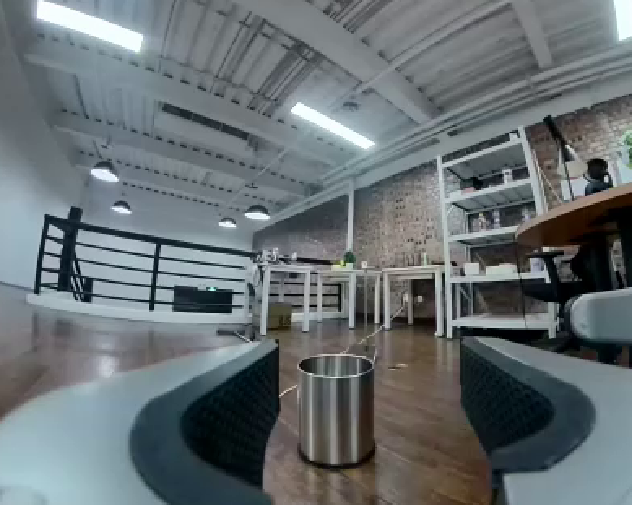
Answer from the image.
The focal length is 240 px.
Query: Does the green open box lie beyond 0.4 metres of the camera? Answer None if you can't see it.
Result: None
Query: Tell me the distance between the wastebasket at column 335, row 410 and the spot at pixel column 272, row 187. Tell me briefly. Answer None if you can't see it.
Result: ~5.39 metres
